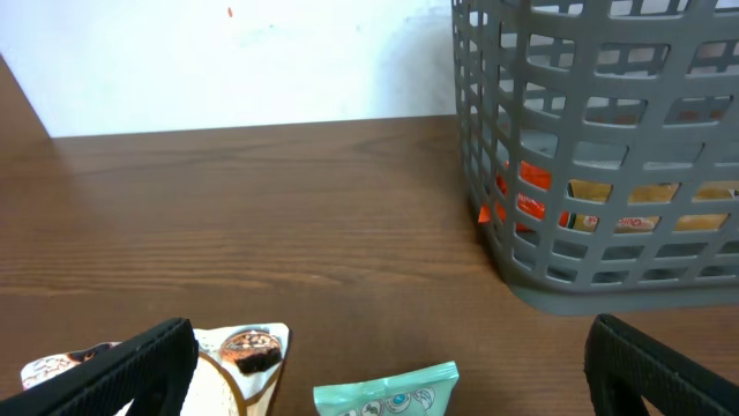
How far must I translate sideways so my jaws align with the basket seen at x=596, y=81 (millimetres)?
right by 98 millimetres
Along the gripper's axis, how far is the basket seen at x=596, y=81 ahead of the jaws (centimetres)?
around 9.8 centimetres
